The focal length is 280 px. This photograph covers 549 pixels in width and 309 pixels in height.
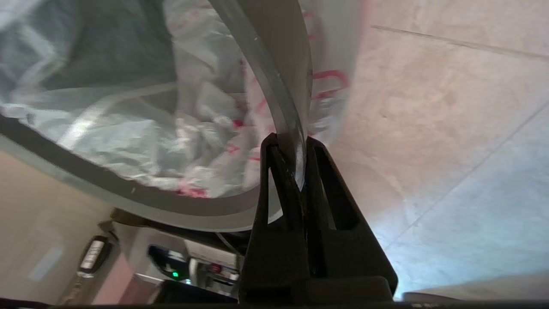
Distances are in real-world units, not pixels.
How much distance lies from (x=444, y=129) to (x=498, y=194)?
214 mm

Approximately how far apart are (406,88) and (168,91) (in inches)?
13.50

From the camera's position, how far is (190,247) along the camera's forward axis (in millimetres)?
468

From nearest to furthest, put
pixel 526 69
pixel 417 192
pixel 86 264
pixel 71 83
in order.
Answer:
pixel 71 83, pixel 526 69, pixel 86 264, pixel 417 192

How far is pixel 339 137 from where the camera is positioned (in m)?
0.529

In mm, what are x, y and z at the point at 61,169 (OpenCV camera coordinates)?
(-161, 10, 206)

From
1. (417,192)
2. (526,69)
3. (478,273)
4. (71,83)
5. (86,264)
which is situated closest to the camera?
(71,83)

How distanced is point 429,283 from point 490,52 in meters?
0.860

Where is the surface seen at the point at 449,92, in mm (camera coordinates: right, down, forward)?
(253, -92, 400)

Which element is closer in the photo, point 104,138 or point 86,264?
point 104,138

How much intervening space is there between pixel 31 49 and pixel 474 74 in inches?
18.56

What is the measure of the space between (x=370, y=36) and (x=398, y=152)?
9.51 inches

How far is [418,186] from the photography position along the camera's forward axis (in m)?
0.578

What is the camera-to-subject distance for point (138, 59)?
220 mm

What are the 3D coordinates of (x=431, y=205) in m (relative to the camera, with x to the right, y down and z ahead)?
(0.349, 0.112, 0.617)

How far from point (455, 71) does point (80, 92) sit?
42.9 centimetres

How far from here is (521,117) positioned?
15.77 inches

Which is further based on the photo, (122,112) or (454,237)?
(454,237)

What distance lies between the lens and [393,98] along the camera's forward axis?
43.2cm

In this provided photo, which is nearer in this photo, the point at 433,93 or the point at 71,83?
the point at 71,83

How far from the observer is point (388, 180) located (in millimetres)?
589

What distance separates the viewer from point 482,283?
2.728ft

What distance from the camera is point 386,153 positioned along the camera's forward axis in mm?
531
